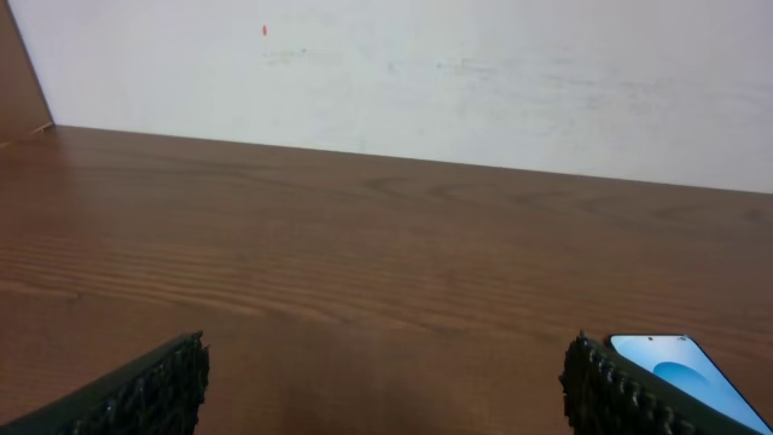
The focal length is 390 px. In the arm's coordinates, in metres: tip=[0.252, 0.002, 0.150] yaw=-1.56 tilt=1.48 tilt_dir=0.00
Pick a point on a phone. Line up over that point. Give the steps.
Phone: at (669, 355)
Where the gripper would land: below the picture
Gap right in the picture ≈ 0.234 m
Gap up in the picture ≈ 0.140 m
Picture right, in the arm's axes = (cos(yaw), sin(yaw)) = (cos(-1.56), sin(-1.56)) = (0.011, -1.000)
Picture up, in the arm's axes = (-sin(yaw), cos(yaw)) = (1.000, 0.011)
Move = gap right × picture right + gap up × picture up = 0.234 × (0.011, -1.000) + 0.140 × (1.000, 0.011) = (0.143, -0.232) m
New position = tip + move = (0.252, 0.002) + (0.143, -0.232) = (0.395, -0.230) m
Distance to move = √(0.143² + (-0.232)²) = 0.273 m
Already lined up (within 0.02 m)? 0.273 ≥ 0.02, so no
